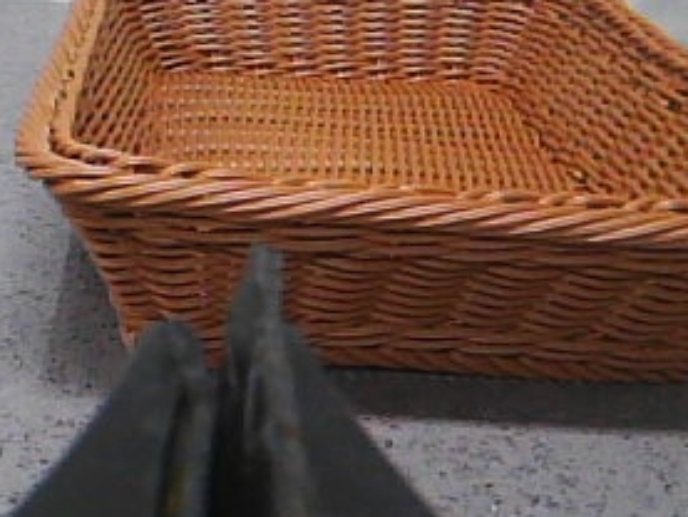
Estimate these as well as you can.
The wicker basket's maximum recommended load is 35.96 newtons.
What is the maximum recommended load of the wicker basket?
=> The wicker basket's maximum recommended load is 35.96 newtons.
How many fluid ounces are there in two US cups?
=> There are 16 US fluid ounces in two US cups.
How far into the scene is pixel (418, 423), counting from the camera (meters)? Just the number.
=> 0.336
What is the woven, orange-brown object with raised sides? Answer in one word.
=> Basket.
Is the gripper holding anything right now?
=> No, the gripper doesn't appear to be holding anything.
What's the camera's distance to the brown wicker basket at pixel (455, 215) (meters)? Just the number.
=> 0.302
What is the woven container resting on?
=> It is resting on a light grey speckled surface.
